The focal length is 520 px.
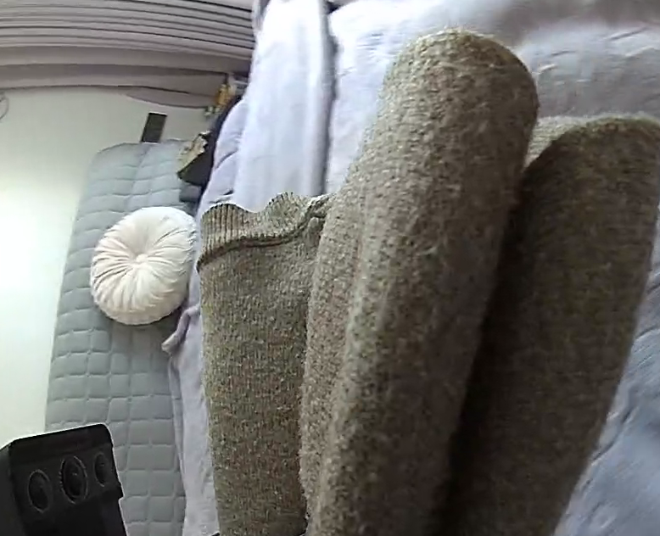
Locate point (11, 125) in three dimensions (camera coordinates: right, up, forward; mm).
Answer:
(-1372, 712, 1919)

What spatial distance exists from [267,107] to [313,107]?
1.111ft

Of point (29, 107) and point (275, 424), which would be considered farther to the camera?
point (29, 107)

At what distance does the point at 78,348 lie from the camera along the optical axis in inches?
57.37

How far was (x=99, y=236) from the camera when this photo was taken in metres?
1.63

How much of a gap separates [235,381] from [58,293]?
1.78m

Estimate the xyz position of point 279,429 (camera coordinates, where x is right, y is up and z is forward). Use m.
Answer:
(-0.018, -0.054, 0.171)

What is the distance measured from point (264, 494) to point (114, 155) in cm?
194.9

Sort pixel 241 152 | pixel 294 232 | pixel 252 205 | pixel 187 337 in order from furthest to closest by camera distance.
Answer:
pixel 187 337
pixel 241 152
pixel 252 205
pixel 294 232

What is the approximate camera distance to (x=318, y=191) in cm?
60.1

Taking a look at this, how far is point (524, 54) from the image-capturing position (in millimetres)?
248

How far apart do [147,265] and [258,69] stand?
2.093ft

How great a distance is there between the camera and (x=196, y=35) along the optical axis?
6.156 ft

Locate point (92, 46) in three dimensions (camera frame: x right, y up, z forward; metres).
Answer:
(-0.965, 0.961, 1.847)

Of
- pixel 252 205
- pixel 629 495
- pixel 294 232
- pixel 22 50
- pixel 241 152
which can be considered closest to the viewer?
pixel 629 495

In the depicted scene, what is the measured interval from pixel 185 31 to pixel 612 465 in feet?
6.83

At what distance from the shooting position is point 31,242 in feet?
5.74

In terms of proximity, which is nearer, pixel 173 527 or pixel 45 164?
pixel 173 527

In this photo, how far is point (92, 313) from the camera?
4.961 ft

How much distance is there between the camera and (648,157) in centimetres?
6.8

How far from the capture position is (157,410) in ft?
4.67

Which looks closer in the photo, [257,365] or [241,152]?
[257,365]

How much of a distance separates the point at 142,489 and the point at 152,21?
1.65 meters
